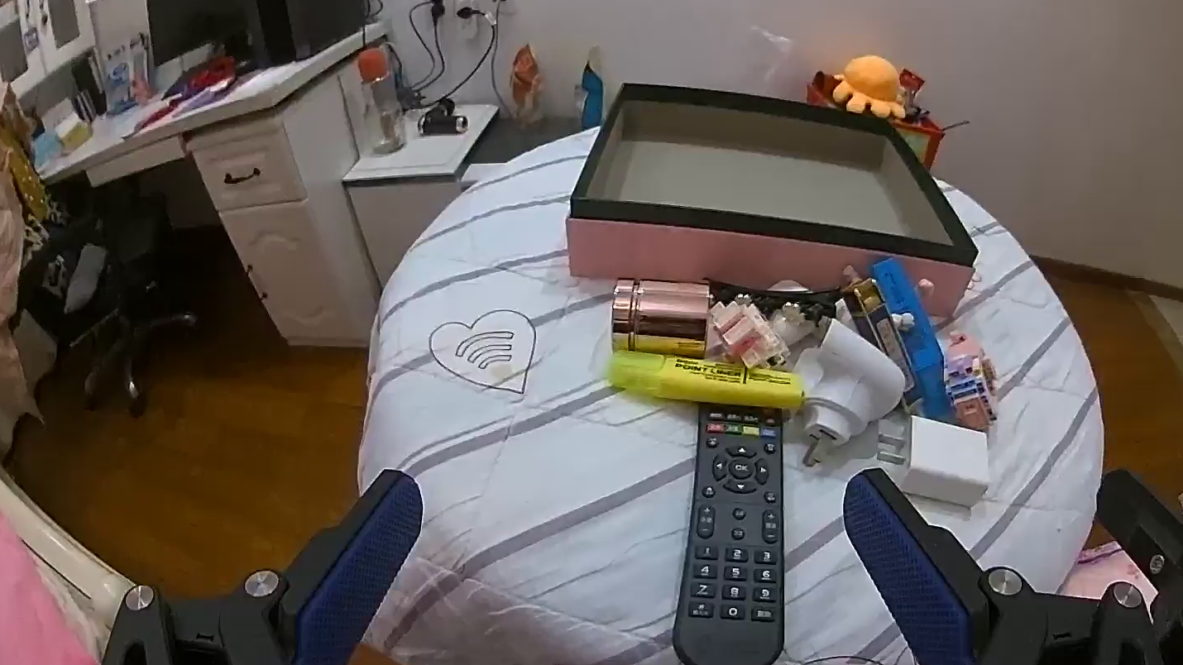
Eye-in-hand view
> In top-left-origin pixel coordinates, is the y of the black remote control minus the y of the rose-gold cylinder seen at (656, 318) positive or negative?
positive
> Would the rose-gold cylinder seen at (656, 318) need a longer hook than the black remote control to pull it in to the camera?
yes
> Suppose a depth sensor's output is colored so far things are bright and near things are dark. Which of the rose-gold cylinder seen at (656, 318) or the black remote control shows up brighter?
the rose-gold cylinder
